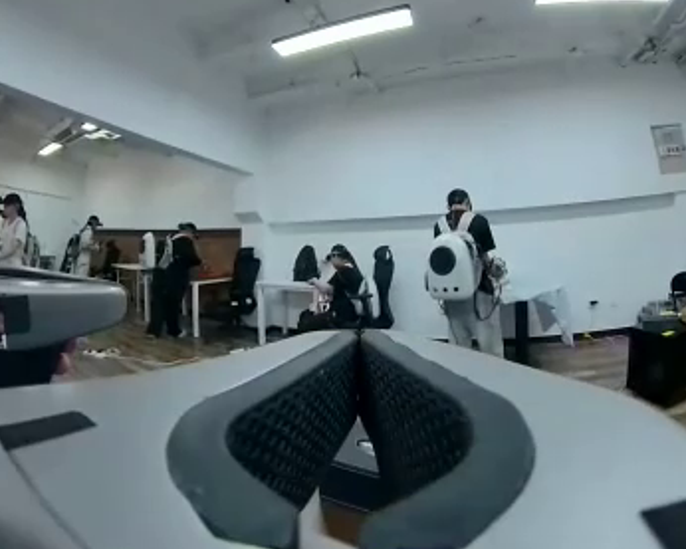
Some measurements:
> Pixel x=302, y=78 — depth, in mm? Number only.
3446
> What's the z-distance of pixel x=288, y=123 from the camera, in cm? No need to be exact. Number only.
410
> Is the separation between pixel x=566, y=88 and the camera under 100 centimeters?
nope
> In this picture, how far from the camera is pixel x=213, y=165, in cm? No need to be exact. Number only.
361
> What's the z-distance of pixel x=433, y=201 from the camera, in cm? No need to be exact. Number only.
345
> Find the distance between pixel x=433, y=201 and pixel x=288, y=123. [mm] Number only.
2456
